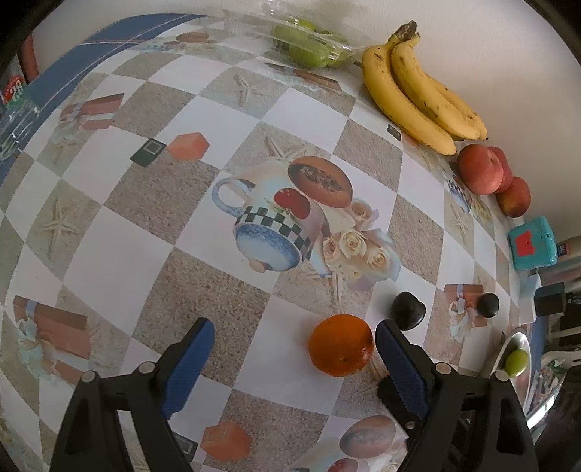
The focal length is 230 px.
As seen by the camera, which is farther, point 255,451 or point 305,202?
point 305,202

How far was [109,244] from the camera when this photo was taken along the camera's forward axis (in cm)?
11.4

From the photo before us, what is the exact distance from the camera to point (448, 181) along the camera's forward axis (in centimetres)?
23.1

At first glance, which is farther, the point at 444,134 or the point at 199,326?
the point at 444,134

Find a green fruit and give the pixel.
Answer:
[516,361]

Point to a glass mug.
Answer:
[12,124]

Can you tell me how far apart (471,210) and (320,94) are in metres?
0.234

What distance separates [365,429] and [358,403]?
26 millimetres

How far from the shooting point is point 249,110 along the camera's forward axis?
0.578ft

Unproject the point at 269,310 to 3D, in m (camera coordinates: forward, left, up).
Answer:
(0.130, 0.012, -0.044)

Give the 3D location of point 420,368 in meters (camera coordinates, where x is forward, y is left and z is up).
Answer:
(0.065, -0.048, -0.048)

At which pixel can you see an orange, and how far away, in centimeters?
[341,345], 10.6 centimeters

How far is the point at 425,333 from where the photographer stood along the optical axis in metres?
0.154

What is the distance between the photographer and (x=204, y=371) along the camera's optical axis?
10.7 cm

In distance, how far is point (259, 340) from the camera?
4.81 inches

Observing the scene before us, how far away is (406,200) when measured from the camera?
19.1 centimetres

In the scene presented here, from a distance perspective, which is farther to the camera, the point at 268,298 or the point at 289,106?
the point at 289,106

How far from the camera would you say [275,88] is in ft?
0.637

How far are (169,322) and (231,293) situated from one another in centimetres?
4.1

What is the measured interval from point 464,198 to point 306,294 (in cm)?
25.2
